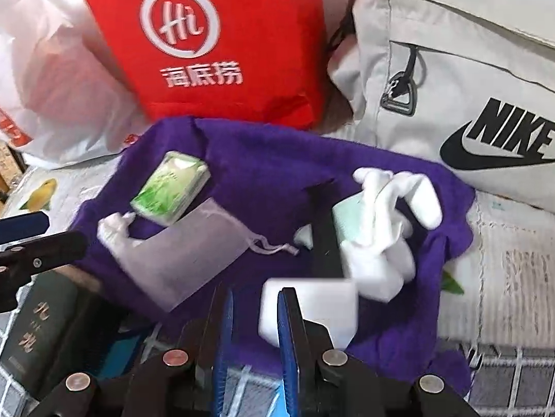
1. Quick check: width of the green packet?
7.7 centimeters
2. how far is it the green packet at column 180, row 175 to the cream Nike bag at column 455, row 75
27.4 centimeters
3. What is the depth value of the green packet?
30.9 centimeters
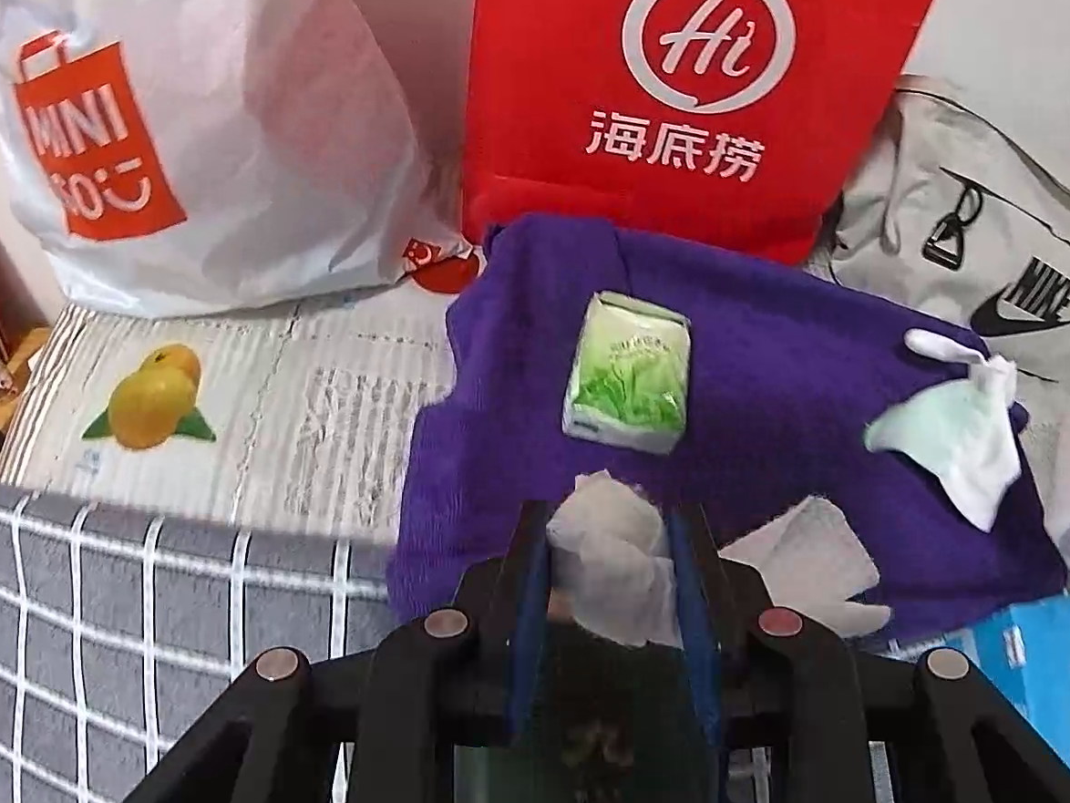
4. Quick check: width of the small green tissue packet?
5.4 centimeters
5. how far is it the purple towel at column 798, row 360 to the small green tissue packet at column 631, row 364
12.5 centimeters
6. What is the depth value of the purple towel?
32.9 centimeters
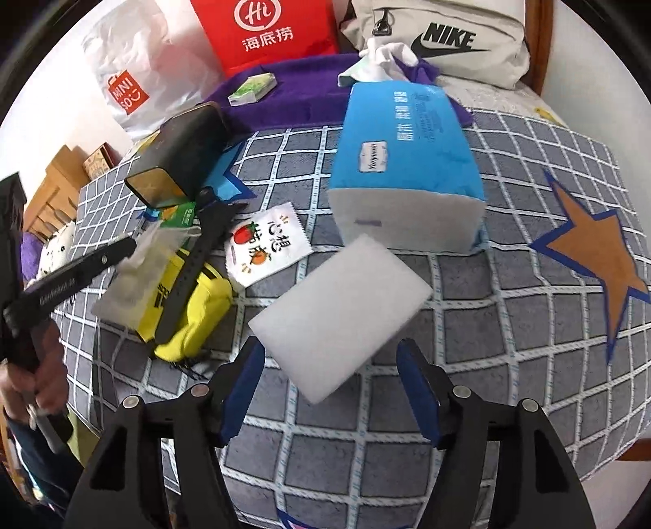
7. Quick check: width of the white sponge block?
5.0 centimeters
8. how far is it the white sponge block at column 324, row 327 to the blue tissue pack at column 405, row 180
8.3 centimeters
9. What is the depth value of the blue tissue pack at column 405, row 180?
11.6 centimeters
